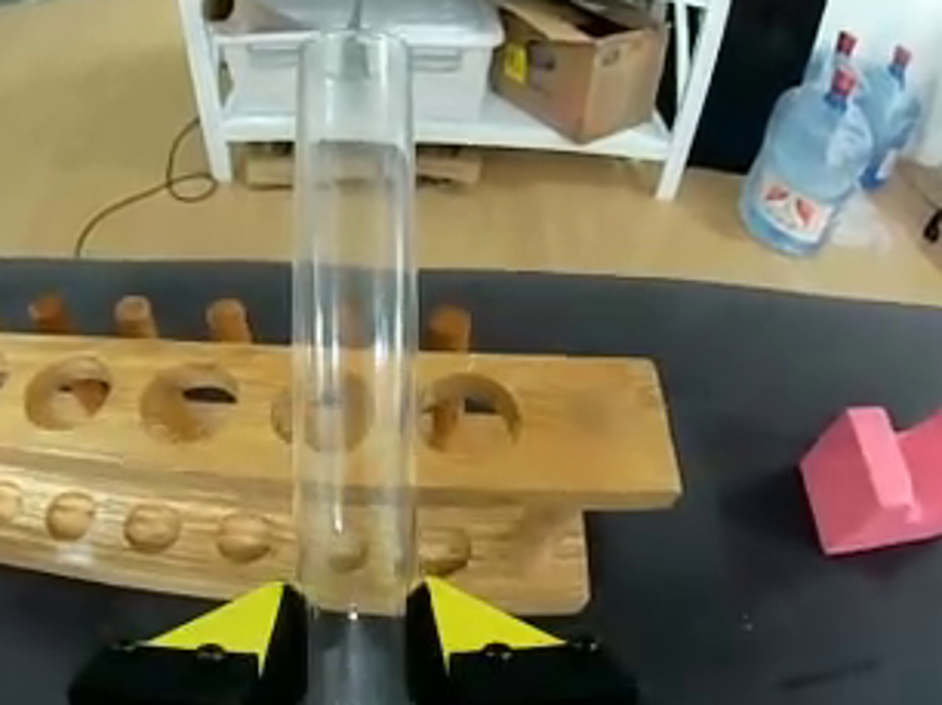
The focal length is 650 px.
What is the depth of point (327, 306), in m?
0.10
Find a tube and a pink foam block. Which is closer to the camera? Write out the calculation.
Tube: pixel (352, 404), depth ≈ 10.5 cm
Pink foam block: pixel (888, 487), depth ≈ 16.7 cm
Depths: 10.5 < 16.7
Closer: tube
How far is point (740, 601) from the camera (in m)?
0.18
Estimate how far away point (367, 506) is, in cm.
10.3
